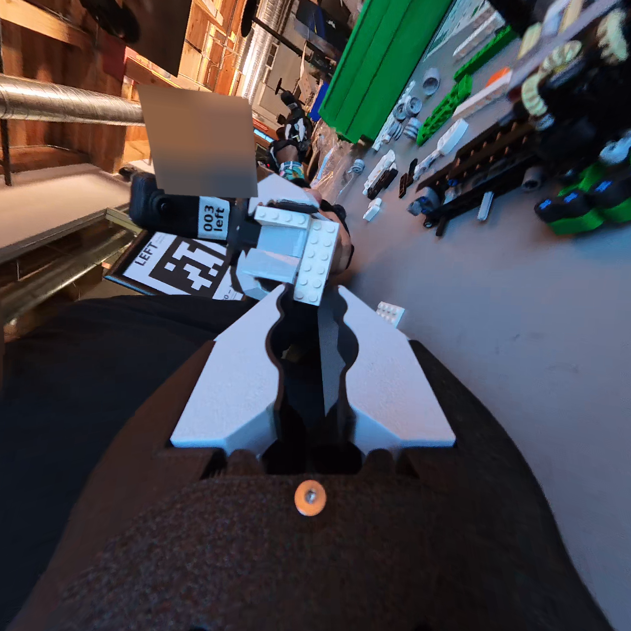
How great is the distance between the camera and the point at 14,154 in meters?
2.686

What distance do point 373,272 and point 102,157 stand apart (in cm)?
467.6

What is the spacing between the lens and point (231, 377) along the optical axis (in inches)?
3.15

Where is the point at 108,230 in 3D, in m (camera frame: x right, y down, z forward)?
(-2.831, -1.161, 3.617)

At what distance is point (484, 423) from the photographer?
6.7 centimetres

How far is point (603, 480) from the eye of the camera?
3.05 inches

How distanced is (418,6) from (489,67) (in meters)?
0.258

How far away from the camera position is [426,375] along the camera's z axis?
80 millimetres

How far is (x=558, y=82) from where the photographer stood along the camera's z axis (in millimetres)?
87

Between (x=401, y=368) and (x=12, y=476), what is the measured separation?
28.7cm

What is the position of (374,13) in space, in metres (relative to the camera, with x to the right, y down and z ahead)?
(0.079, -0.409, 0.358)

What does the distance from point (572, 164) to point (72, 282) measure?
463.7cm

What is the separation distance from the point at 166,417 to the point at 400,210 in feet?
0.877

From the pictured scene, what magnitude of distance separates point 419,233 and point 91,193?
401.8cm

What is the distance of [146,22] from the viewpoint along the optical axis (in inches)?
112.96

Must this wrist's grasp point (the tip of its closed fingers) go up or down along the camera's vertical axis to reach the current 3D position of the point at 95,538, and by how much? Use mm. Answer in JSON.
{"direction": "down", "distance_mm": 55}

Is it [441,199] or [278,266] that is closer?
[278,266]

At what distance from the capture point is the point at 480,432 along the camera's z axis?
6.5cm

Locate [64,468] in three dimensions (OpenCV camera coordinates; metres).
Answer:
(-0.191, 0.116, 0.201)

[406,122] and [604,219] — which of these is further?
[406,122]

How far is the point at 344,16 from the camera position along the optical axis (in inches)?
46.48

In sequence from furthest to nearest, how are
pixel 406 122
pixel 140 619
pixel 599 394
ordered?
pixel 406 122 → pixel 599 394 → pixel 140 619

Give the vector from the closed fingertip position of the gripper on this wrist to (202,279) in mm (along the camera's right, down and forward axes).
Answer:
(-291, -79, 531)

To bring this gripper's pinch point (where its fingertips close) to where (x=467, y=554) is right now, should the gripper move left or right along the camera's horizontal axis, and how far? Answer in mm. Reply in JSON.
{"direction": "right", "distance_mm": 25}

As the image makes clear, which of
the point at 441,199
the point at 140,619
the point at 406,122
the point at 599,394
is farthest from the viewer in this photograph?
the point at 406,122

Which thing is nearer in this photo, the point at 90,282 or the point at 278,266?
the point at 278,266

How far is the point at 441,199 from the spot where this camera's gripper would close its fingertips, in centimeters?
12.4
